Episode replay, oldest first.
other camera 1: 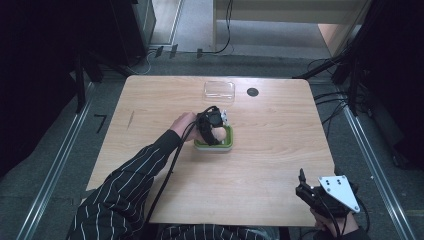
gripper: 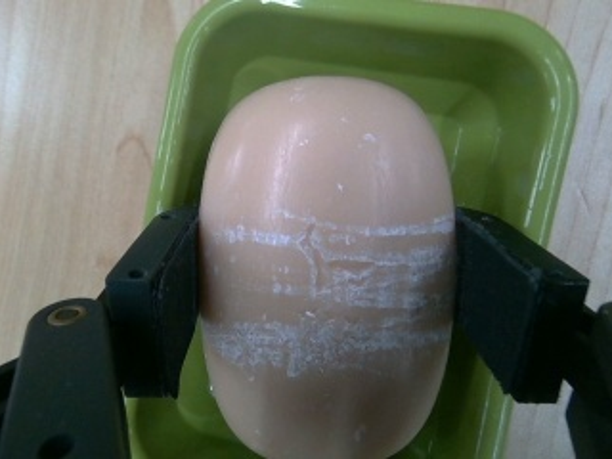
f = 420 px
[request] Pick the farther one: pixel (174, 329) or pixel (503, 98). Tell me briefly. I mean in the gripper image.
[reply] Looks like pixel (503, 98).
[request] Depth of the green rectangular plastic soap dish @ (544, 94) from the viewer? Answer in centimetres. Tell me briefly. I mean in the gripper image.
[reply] The camera is 9.1 centimetres from the green rectangular plastic soap dish @ (544, 94).
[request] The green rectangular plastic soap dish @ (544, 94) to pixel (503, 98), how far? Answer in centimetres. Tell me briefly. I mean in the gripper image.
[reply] Roughly 1.0 centimetres.
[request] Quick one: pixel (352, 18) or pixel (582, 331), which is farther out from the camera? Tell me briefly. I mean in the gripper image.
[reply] Probably pixel (352, 18).
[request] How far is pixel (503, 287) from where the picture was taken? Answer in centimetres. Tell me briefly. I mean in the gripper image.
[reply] About 7.4 centimetres.
